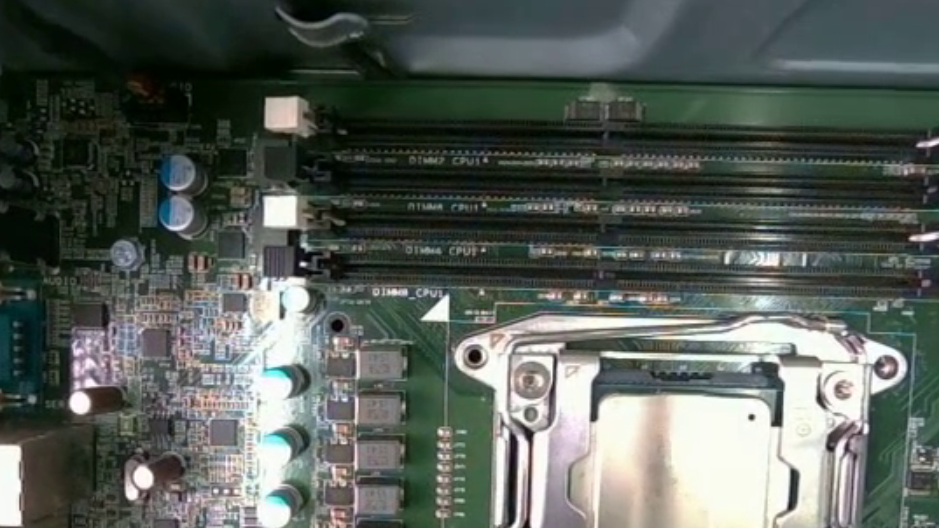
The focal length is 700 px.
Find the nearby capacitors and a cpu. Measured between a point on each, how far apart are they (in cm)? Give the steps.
Nearby capacitors: at (277, 507), depth ≈ 15.8 cm
Cpu: at (679, 483), depth ≈ 15.5 cm
Difference in the image plane ≈ 9.1 cm
Depth difference = 15.8 - 15.5 = 0.3 cm
Straight-line distance = √(difference in the image plane² + depth difference²) = √(9.1² + 0.3²) = 9.1 cm
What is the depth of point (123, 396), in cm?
16.6
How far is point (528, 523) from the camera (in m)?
0.161
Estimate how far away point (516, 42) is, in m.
0.150
